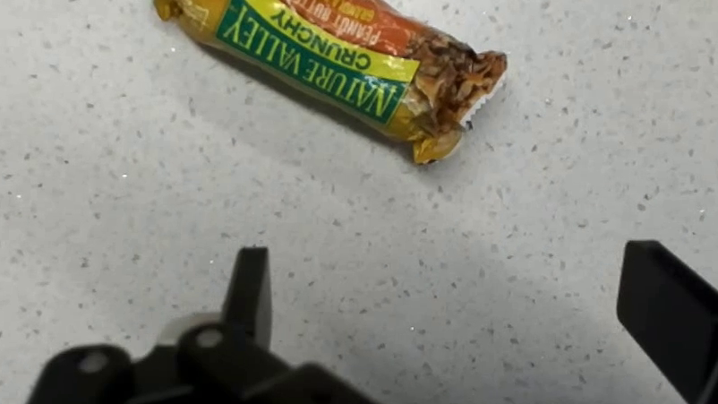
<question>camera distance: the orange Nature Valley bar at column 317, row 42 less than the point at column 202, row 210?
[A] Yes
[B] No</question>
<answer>A</answer>
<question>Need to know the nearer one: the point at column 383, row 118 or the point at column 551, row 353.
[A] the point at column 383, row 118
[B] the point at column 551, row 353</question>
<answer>A</answer>
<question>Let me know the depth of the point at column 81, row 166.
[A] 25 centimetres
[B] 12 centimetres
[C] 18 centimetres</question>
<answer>A</answer>
